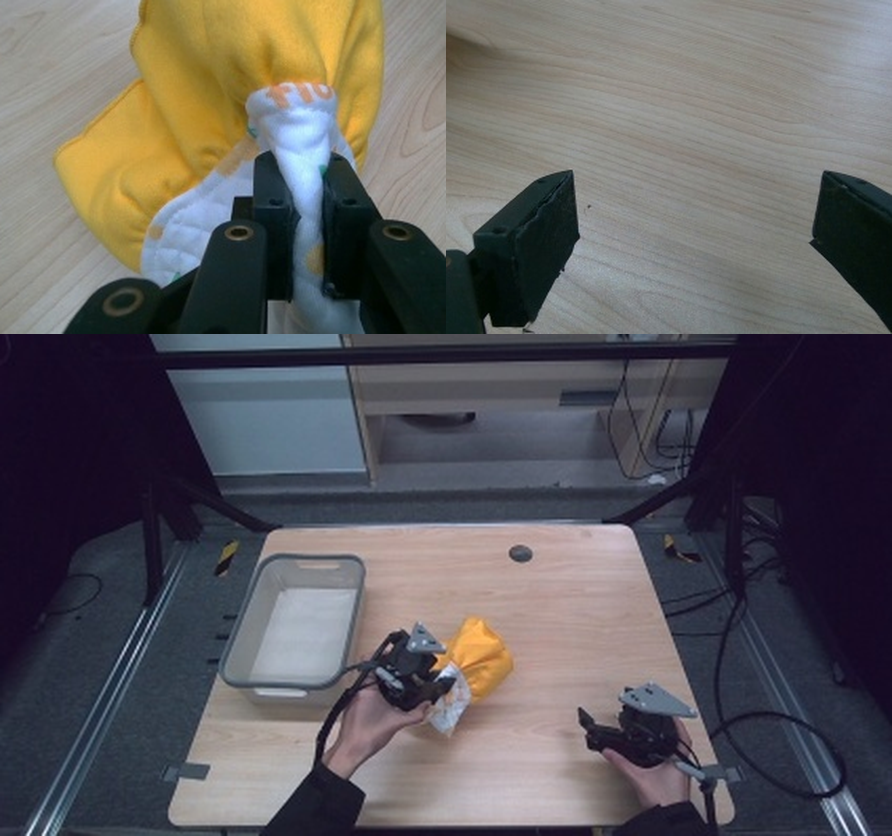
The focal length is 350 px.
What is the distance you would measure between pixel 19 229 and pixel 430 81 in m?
0.292

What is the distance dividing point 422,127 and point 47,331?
26.1 cm

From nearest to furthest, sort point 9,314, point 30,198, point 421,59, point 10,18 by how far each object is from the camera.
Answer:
point 9,314
point 30,198
point 421,59
point 10,18

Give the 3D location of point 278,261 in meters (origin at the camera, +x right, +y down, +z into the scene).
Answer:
(0.013, 0.022, 0.079)

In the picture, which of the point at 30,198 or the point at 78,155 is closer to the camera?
the point at 78,155

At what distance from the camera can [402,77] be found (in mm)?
244

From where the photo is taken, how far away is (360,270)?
76 millimetres

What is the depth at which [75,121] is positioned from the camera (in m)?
0.242

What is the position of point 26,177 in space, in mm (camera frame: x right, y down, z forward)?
(-121, 6, 229)

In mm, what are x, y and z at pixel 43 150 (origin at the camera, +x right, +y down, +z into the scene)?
(-114, -11, 236)

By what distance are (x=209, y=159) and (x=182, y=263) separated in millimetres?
39

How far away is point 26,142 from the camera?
238 millimetres

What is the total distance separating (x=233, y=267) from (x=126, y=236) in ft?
0.332

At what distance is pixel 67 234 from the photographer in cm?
21.4

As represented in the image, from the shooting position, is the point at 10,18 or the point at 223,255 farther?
the point at 10,18

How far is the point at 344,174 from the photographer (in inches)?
3.31

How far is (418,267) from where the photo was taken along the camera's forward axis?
5.7cm

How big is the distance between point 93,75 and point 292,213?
0.721 feet

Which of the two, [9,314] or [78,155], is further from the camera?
[9,314]

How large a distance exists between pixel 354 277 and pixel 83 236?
17.6cm

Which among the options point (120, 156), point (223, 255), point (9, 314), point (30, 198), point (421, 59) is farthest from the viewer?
point (421, 59)

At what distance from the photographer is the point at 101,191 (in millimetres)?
166

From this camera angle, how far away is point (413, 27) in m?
0.260
